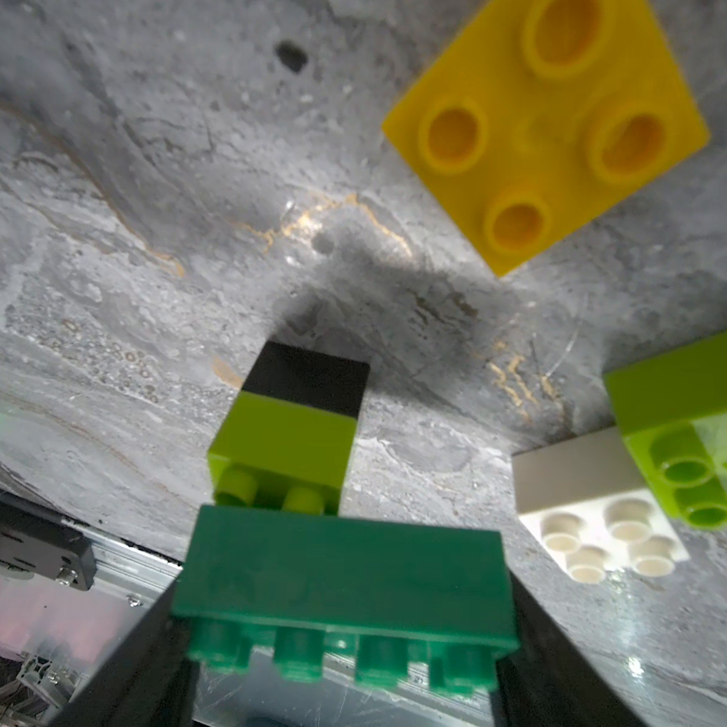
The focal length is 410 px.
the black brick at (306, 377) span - 0.030 metres.
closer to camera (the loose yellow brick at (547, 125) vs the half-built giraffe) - The loose yellow brick.
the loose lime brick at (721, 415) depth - 0.078 metres.
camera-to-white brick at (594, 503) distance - 0.102 metres.
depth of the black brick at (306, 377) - 0.107 metres.
